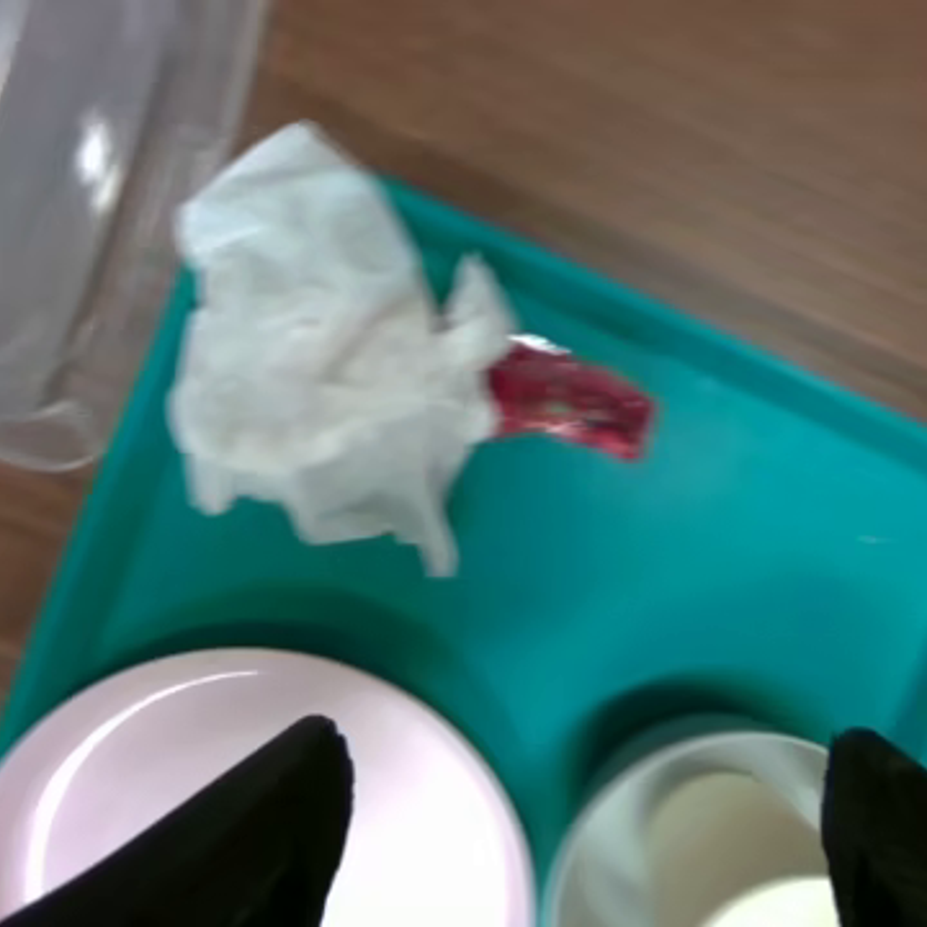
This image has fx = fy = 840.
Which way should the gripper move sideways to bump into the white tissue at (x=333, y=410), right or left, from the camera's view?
left
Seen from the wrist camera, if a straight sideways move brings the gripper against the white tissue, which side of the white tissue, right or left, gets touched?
right
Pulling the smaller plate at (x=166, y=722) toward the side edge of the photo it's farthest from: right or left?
right
